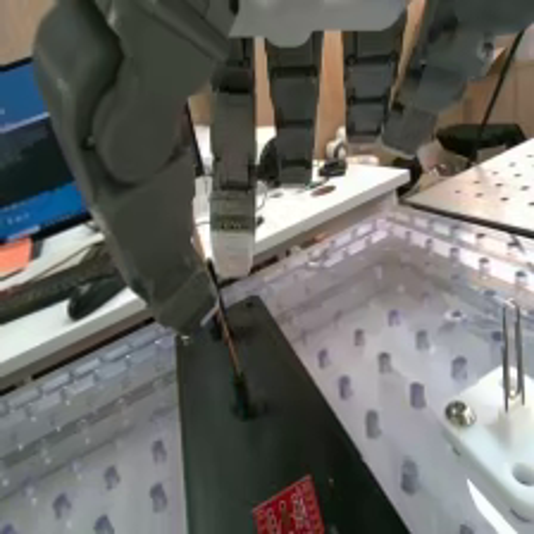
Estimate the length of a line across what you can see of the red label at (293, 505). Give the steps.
True span ~ 1.9 cm
Edges: (256, 505), (318, 505)
Span in the image = 318 - 256 = 62 px
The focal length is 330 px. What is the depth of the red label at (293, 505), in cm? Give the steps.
Depth = focal length * true span / span in the image = 330 * 1.9 / 62 = 10.1 cm
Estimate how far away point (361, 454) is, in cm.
12.8
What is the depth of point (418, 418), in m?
0.143
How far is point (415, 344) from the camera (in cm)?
17.9
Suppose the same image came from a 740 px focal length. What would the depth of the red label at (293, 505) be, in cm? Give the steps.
Depth = focal length * true span / span in the image = 740 * 1.9 / 62 = 22.7 cm
